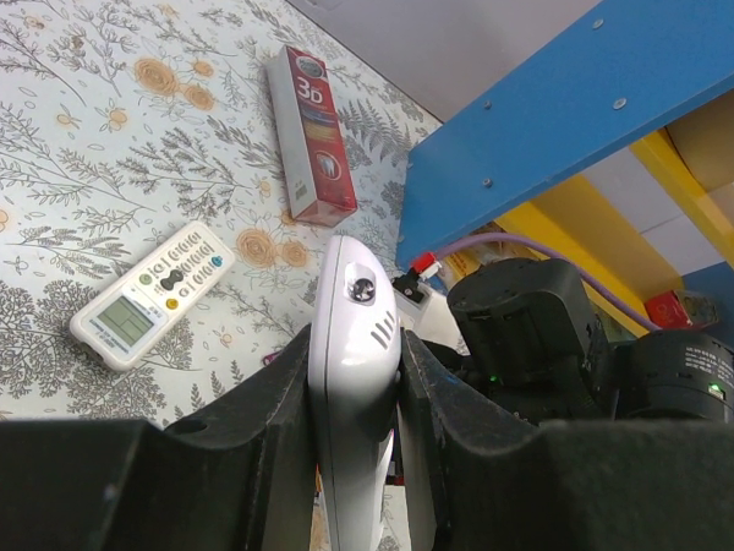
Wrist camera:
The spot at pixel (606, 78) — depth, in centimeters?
Looks like 41.7 centimeters.
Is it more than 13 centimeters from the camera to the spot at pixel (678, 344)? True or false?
true
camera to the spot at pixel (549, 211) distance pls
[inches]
It's about 21.3 inches away.
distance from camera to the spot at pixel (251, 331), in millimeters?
The depth is 403 millimeters.
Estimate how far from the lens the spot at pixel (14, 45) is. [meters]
0.364 meters from the camera.
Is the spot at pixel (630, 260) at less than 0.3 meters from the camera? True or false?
false
